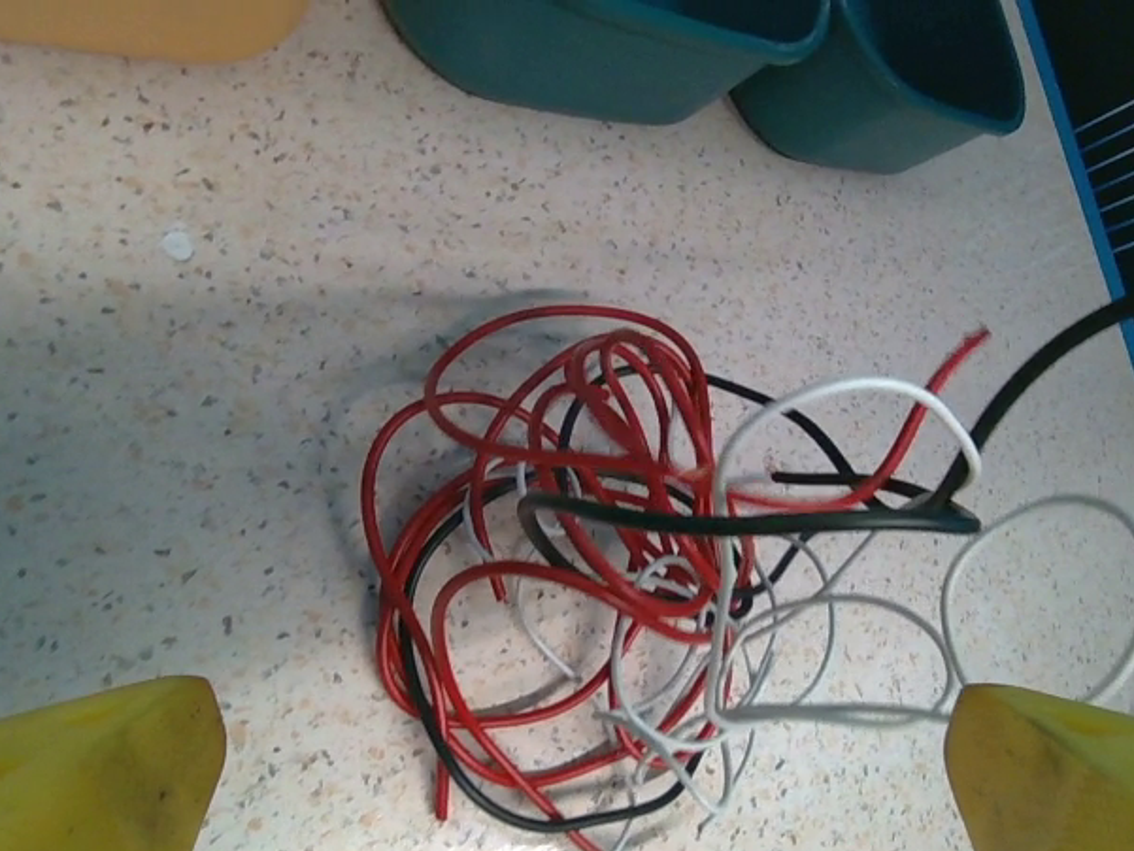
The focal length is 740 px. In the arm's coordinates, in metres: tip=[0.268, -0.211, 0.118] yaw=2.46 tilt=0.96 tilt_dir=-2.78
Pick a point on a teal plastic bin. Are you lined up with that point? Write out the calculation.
Teal plastic bin: at (623, 61)
Spot straight below the gripper: (322, 704)
Offset right in the image ≈ 0.055 m
Offset up in the image ≈ 0.189 m
Image right, in the arm's axes = (cos(yaw), sin(yaw)) = (cos(2.46), sin(2.46)) = (-0.777, 0.630)
Image up, in the arm's axes = (-sin(yaw), cos(yaw)) = (-0.630, -0.777)
Move = offset right * image right + offset up * image up = 0.055 * (-0.777, 0.630) + 0.189 * (-0.630, -0.777) = (-0.162, -0.112) m
Target = tip + move = (0.268, -0.211) + (-0.162, -0.112) = (0.106, -0.323) m
Distance to move = sqrt((-0.162)^2 + (-0.112)^2) = 0.197 m
Lined up (within 0.02 m)? 0.197 >= 0.02, so no
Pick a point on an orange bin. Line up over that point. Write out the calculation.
Orange bin: at (163, 29)
Spot straight below the gripper: (322, 704)
Offset right in the image ≈ -0.063 m
Offset up in the image ≈ 0.150 m
Image right, in the arm's axes = (cos(yaw), sin(yaw)) = (cos(2.46), sin(2.46)) = (-0.777, 0.630)
Image up, in the arm's axes = (-sin(yaw), cos(yaw)) = (-0.630, -0.777)
Move = offset right * image right + offset up * image up = -0.063 * (-0.777, 0.630) + 0.150 * (-0.630, -0.777) = (-0.046, -0.156) m
Target = tip + move = (0.268, -0.211) + (-0.046, -0.156) = (0.222, -0.367) m
Distance to move = sqrt((-0.046)^2 + (-0.156)^2) = 0.163 m
Already lined up (within 0.02 m)? 0.163 >= 0.02, so no
